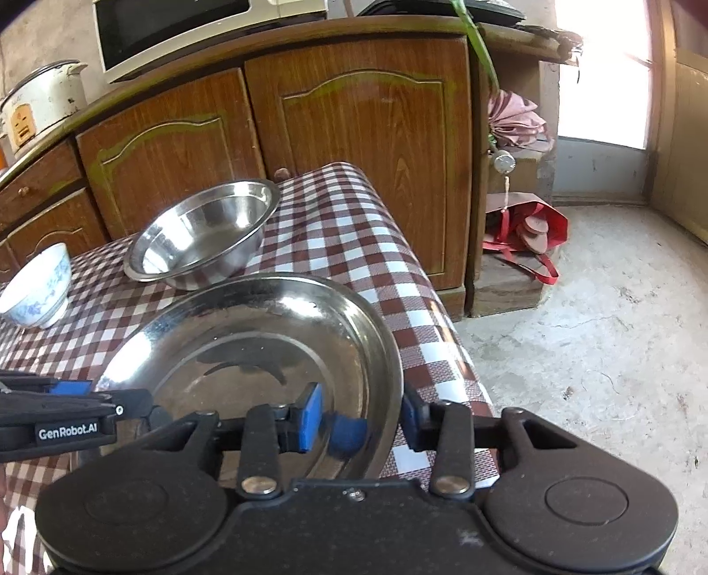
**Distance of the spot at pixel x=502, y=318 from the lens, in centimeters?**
80.0 cm

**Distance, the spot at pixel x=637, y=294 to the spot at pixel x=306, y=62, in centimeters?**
111.8 cm

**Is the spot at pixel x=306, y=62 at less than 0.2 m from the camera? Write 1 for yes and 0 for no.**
0

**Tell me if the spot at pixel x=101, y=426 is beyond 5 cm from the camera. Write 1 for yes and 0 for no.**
1

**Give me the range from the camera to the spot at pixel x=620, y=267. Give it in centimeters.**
88.9 cm

